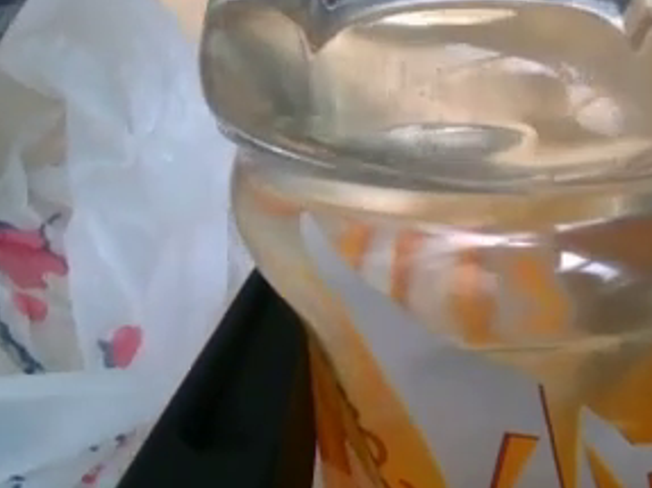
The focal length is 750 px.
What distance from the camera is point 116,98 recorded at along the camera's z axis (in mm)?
379

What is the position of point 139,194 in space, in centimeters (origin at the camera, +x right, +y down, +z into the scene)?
(-8.4, -2.3, 36.1)

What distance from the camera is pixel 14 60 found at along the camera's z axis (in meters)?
0.38

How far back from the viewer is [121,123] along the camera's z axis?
0.38 m

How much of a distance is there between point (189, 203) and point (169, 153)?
0.100 feet

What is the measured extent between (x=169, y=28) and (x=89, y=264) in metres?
0.12

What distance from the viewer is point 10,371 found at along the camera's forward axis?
28.5cm

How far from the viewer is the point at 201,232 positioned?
346 mm

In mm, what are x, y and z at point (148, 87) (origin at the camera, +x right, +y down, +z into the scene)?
(-85, -76, 381)

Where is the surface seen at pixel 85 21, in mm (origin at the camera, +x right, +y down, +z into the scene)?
(-114, -107, 380)

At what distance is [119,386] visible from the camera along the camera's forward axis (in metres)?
0.25

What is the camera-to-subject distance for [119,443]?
23.4 centimetres

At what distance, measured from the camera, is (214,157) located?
0.37m

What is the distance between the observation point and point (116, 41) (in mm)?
382

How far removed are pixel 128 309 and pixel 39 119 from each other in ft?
0.37
